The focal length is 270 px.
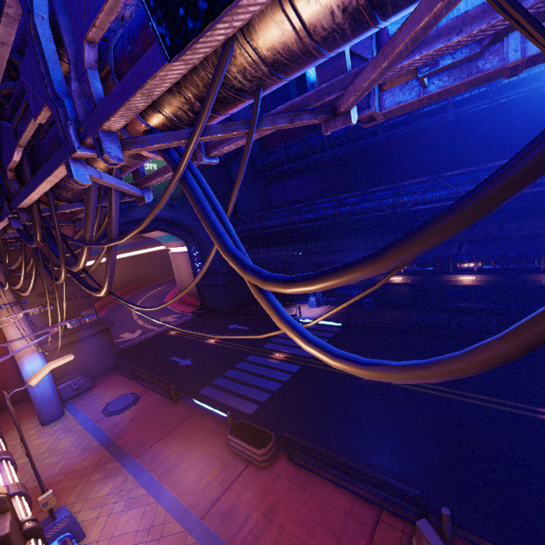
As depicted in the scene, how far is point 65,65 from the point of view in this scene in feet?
14.5

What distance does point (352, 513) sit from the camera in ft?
28.5

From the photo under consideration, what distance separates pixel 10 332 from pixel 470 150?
154ft

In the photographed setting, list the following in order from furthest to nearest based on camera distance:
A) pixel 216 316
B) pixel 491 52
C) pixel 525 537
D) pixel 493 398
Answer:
pixel 216 316 > pixel 493 398 > pixel 525 537 > pixel 491 52

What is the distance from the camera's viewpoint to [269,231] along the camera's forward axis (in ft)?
95.0

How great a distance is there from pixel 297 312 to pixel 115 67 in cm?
2574

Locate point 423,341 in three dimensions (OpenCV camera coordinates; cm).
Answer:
(1023, 470, 1844)

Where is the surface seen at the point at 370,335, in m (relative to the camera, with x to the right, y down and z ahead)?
(7.37, 4.80, 20.61)

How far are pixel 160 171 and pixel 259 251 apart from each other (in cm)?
2675

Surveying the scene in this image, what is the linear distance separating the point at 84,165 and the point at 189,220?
2598 cm

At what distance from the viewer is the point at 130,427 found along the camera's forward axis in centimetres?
1471

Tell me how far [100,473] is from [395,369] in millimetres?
15178

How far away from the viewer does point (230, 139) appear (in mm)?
4344

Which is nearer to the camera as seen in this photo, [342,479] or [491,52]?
[491,52]

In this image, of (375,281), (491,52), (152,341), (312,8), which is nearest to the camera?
(312,8)

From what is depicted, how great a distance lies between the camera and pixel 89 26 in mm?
2633

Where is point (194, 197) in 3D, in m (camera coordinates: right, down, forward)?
(-0.98, -0.94, 3.43)

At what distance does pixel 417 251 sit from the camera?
2.04 meters

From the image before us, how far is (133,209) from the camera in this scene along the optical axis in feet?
79.6

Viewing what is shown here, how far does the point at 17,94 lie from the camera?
17.9 ft

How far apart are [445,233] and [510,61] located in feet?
7.72

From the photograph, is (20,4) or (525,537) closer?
(20,4)

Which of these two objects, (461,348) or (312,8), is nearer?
(312,8)
